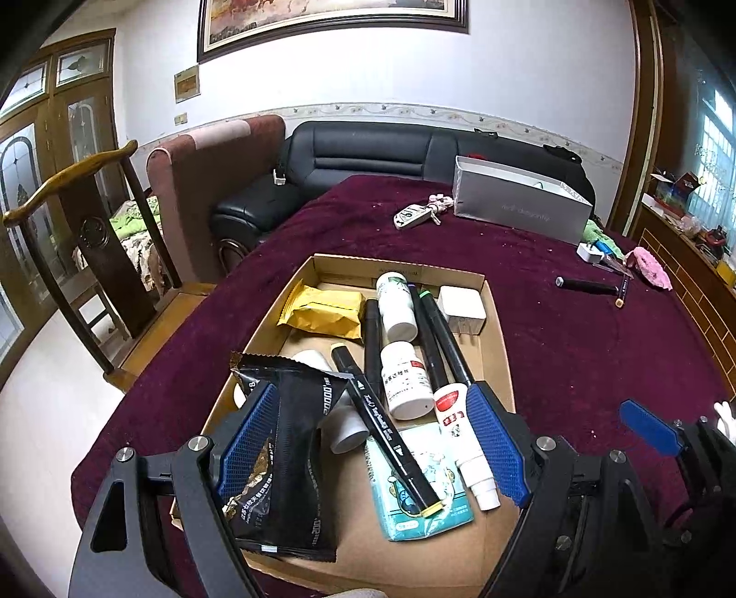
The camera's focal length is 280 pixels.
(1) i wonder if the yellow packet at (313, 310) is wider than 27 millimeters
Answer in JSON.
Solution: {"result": true}
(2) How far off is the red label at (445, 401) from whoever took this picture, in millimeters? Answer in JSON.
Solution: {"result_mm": 189}
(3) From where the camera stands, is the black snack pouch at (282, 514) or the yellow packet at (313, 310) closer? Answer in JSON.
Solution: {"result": "black snack pouch"}
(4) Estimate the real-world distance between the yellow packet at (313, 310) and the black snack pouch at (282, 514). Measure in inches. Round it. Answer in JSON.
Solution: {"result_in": 7}
